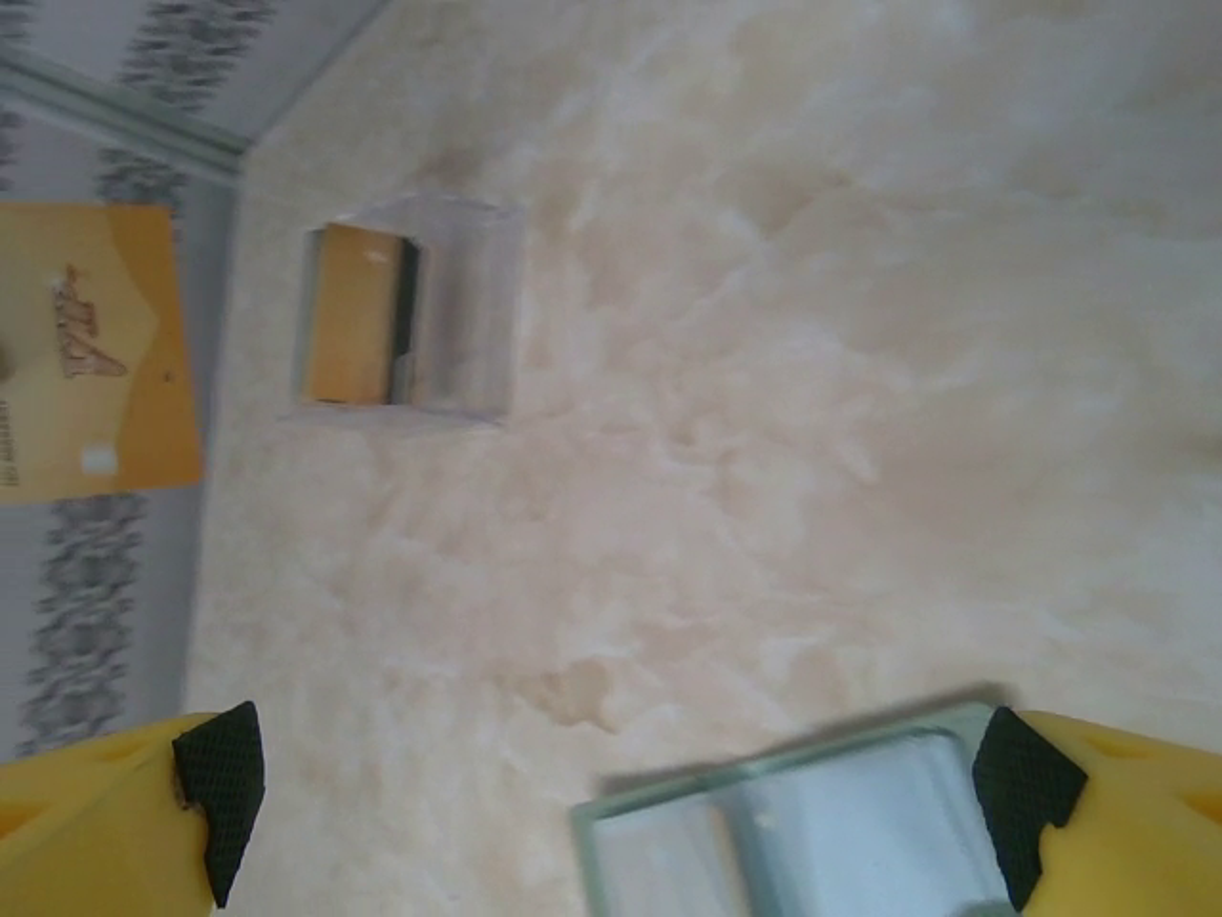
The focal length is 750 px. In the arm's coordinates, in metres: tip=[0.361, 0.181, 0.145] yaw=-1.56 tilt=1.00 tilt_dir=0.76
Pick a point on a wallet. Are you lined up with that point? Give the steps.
Wallet: at (358, 318)
Going straight down, the gripper lands at: (1010, 686)
Offset right in the picture ≈ -0.254 m
Offset up in the picture ≈ 0.162 m
Picture right, in the arm's axes = (cos(yaw), sin(yaw)) = (cos(-1.56), sin(-1.56)) = (0.011, -1.000)
Picture up, in the arm's axes = (-sin(yaw), cos(yaw)) = (1.000, 0.011)
Move = offset right × picture right + offset up × picture up = -0.254 × (0.011, -1.000) + 0.162 × (1.000, 0.011) = (0.159, 0.256) m
Goal = tip + move = (0.361, 0.181) + (0.159, 0.256) = (0.520, 0.437) m
Length of the move = √(0.159² + 0.256²) = 0.301 m
Lined up (within 0.02 m)? 0.301 ≥ 0.02, so no
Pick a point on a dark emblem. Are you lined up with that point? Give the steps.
Dark emblem: at (79, 341)
Going straight down, the gripper lands at: (1010, 686)
Offset right in the picture ≈ -0.188 m
Offset up in the picture ≈ 0.100 m
Picture right, in the arm's axes = (cos(yaw), sin(yaw)) = (cos(-1.56), sin(-1.56)) = (0.011, -1.000)
Picture up, in the arm's axes = (-sin(yaw), cos(yaw)) = (1.000, 0.011)
Move = offset right × picture right + offset up × picture up = -0.188 × (0.011, -1.000) + 0.100 × (1.000, 0.011) = (0.098, 0.189) m
Goal = tip + move = (0.361, 0.181) + (0.098, 0.189) = (0.459, 0.370) m
Length of the move = √(0.098² + 0.189²) = 0.213 m
Lined up (within 0.02 m)? 0.213 ≥ 0.02, so no
